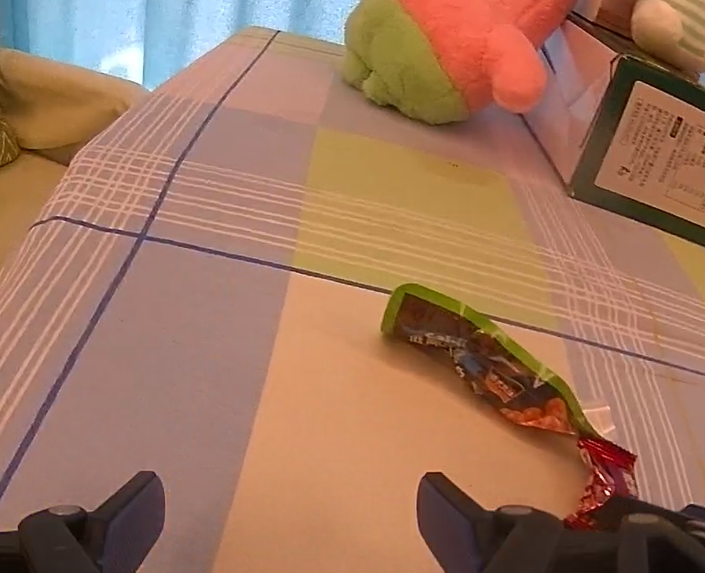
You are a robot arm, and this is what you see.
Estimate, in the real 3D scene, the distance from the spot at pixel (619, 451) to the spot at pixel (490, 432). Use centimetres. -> 5.8 centimetres
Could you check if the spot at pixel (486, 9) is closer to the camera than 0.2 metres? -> no
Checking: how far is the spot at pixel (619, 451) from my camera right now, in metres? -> 0.223 metres
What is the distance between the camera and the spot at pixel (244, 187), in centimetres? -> 33.7 centimetres
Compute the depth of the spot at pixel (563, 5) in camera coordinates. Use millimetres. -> 475 millimetres
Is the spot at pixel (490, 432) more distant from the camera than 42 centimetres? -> no
